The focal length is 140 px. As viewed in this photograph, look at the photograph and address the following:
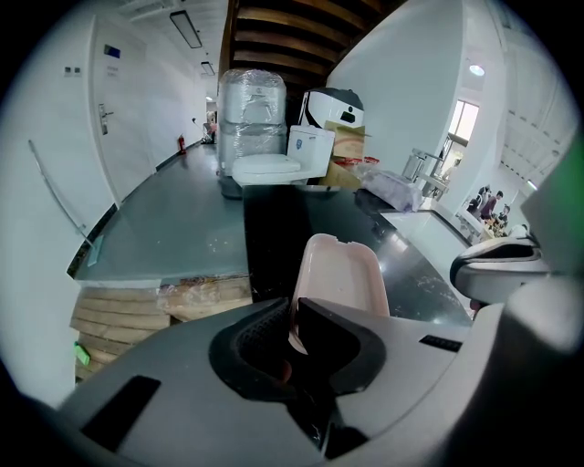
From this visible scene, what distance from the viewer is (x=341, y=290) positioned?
5.06 inches

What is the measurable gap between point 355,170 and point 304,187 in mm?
975

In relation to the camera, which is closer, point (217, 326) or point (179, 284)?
point (217, 326)

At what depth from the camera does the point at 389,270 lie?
0.521 ft

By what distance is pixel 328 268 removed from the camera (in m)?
0.140

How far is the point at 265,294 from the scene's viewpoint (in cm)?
11.7

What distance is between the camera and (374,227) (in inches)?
9.10

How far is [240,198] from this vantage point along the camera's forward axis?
123.4 cm

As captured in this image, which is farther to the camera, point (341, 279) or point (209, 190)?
point (209, 190)

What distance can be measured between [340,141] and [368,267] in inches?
42.00

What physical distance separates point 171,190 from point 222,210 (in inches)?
35.08

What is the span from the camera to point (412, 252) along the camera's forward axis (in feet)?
0.640

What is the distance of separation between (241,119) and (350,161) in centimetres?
91.1

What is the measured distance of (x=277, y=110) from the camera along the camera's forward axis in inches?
35.03

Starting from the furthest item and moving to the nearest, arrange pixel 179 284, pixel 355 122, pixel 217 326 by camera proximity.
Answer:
1. pixel 355 122
2. pixel 179 284
3. pixel 217 326

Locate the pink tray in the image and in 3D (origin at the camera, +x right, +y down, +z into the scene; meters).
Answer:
(342, 284), at (0.051, 0.053, 0.132)

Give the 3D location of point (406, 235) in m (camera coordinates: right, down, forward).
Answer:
(0.231, 0.007, 0.234)

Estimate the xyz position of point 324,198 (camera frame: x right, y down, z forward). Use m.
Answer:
(0.067, -0.072, 0.283)
